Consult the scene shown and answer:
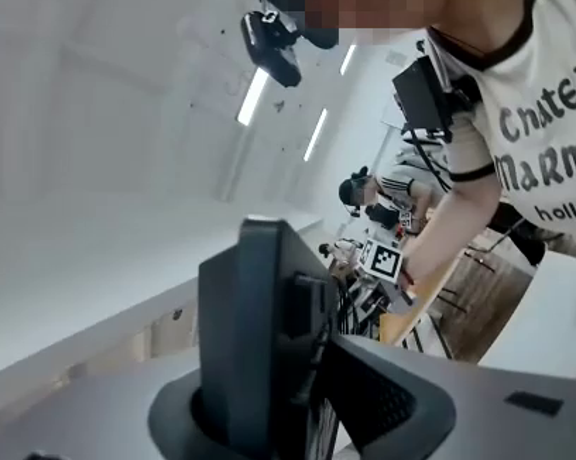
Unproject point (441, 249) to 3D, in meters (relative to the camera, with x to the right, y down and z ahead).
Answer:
(0.318, 0.038, 0.383)

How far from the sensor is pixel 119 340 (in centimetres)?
95.1

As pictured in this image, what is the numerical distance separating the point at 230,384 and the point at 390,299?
39.2cm

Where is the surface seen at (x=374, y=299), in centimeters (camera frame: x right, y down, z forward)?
(16.6, 13.4, 37.8)

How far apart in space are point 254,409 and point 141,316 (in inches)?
59.58

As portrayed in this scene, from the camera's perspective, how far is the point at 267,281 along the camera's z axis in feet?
0.208

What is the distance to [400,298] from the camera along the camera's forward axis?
1.227 feet

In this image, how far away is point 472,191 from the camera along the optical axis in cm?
33.3

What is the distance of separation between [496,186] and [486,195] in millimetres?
26

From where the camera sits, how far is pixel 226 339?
0.208 feet

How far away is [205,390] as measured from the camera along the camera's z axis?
6.4 cm

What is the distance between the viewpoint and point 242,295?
0.209ft

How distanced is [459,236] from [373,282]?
20.8cm

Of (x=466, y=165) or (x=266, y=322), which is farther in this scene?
(x=466, y=165)

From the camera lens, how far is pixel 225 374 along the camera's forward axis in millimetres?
63

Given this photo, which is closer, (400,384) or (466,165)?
(400,384)

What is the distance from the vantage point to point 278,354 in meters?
0.062

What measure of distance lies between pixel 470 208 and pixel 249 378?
478 millimetres

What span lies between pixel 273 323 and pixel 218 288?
0.067 feet

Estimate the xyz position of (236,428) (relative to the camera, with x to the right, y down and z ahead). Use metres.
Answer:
(-0.021, 0.075, 0.062)
